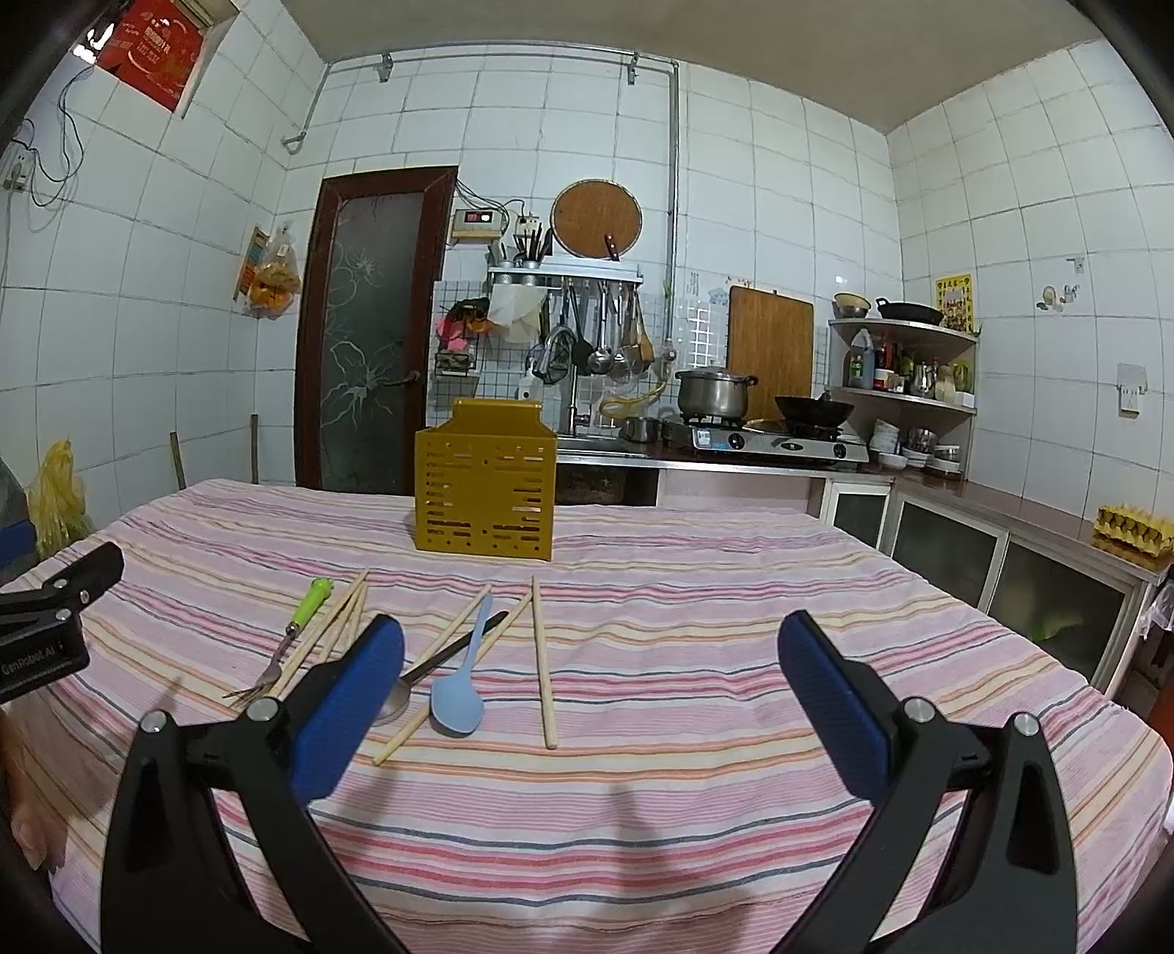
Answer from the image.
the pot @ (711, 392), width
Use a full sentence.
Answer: To fit around the pot @ (711, 392), the fingers should spread 16.7 centimetres.
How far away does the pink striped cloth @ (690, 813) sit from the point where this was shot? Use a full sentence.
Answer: From the viewpoint of this photo, the pink striped cloth @ (690, 813) is 16.0 centimetres away.
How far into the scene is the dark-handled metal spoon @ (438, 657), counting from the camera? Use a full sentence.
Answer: Along the camera's viewing axis, the dark-handled metal spoon @ (438, 657) is 27.1 centimetres out.
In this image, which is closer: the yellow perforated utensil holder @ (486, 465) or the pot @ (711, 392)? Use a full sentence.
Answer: Weighing the yellow perforated utensil holder @ (486, 465) against the pot @ (711, 392) for camera distance, the nearer is the yellow perforated utensil holder.
